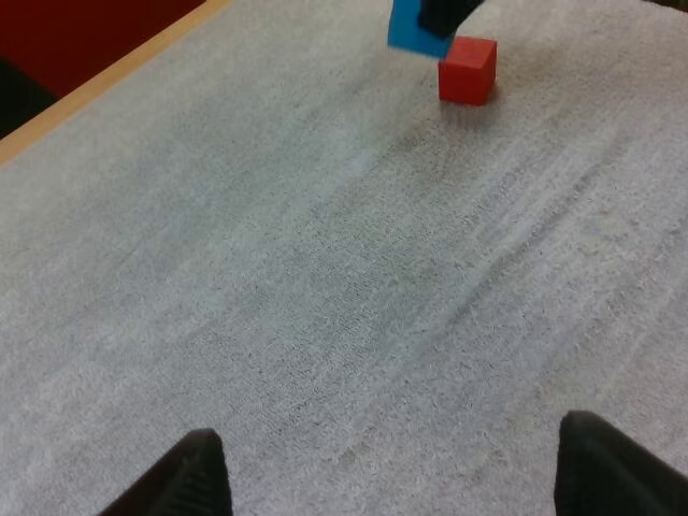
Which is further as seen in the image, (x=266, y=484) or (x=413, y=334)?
(x=413, y=334)

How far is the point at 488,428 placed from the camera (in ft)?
1.270

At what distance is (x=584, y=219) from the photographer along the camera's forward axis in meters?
0.474

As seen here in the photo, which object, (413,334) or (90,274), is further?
(90,274)

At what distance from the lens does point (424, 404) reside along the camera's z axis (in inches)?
15.83

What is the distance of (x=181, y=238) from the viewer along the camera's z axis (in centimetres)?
52.1

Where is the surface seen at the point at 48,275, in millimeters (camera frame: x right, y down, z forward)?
(-242, 5, 518)

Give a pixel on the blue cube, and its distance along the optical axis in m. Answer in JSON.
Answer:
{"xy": [414, 26], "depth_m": 0.409}

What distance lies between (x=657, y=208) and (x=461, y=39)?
222mm

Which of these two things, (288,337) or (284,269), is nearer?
(288,337)

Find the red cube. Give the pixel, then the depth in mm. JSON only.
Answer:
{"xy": [468, 70], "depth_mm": 549}

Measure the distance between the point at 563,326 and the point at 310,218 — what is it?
0.208 meters

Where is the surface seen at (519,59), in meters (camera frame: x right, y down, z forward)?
(0.147, -0.191, 0.600)

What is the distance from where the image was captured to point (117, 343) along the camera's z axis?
466 mm

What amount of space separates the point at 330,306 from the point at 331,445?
0.335ft

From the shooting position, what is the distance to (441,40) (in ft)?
1.304

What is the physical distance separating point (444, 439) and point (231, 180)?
0.291 meters

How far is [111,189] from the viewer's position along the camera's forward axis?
570 millimetres

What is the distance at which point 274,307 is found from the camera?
0.465m
